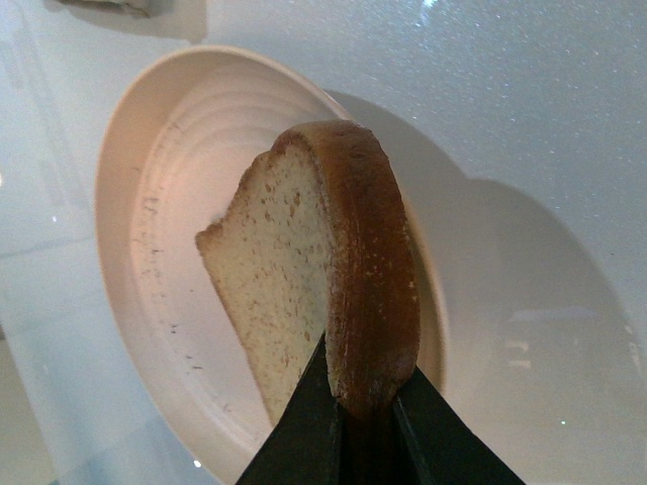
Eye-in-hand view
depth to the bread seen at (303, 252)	124 millimetres
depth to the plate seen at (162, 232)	239 millimetres
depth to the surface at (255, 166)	149 millimetres
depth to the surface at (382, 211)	77 millimetres
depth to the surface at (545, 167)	127 millimetres
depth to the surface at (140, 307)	253 millimetres
